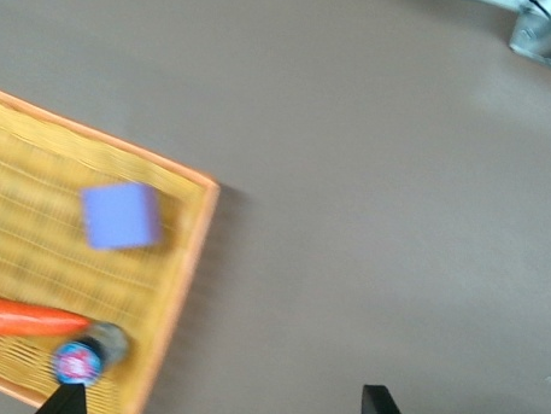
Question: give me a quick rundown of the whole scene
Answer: A shallow tray with a wooden rim and woven yellow base sits at the left on a plain grey surface, holding a blue-purple block, an orange carrot and a small dark cylindrical item with a colourful blue and pink end. Two dark gripper tips show at the bottom edge, and part of a greyish object is visible in the top right corner. The rest of the surface is empty, and the image is a bit blurry.

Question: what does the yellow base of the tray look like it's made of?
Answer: Woven wicker or bamboo

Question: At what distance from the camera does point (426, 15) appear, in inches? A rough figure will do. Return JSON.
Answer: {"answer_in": 21}

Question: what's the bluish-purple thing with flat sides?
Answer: A block

